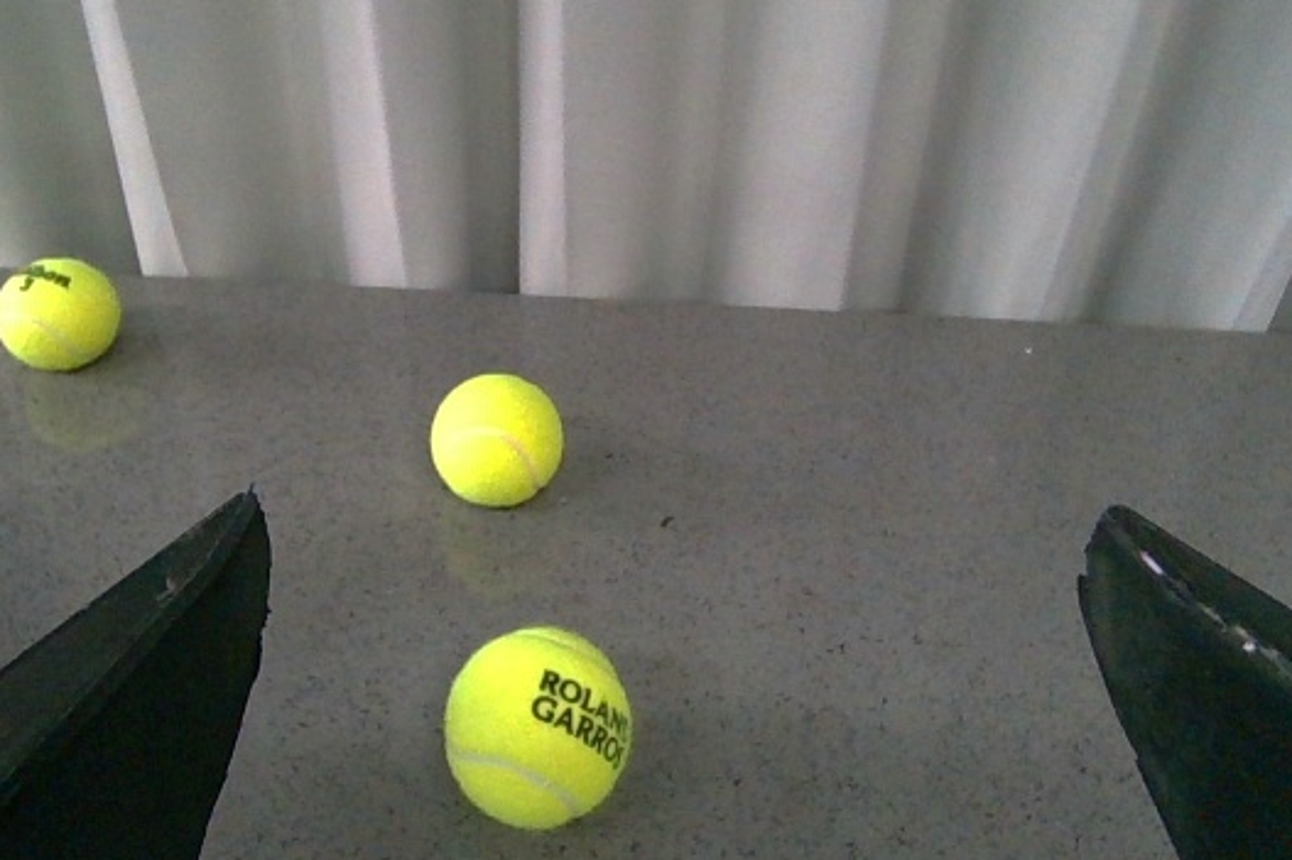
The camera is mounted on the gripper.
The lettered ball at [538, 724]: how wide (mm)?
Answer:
Approximately 65 millimetres.
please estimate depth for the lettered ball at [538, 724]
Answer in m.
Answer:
About 0.331 metres.
